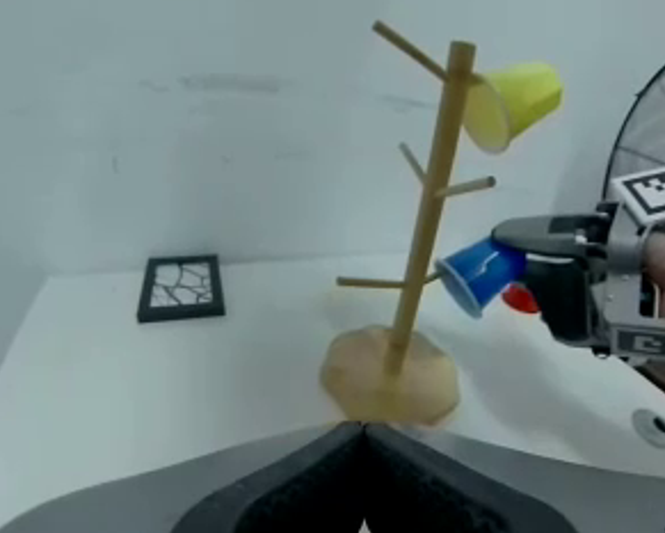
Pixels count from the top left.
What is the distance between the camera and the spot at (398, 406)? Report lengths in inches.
around 13.3 inches
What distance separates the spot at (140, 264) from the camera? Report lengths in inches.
around 20.8 inches
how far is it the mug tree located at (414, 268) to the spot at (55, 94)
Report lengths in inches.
around 20.4 inches
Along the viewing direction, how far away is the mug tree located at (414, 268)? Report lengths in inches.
around 12.6 inches
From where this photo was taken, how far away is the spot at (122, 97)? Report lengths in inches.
around 16.2 inches
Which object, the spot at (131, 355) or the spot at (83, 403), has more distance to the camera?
the spot at (131, 355)
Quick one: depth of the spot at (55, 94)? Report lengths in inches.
around 14.8 inches
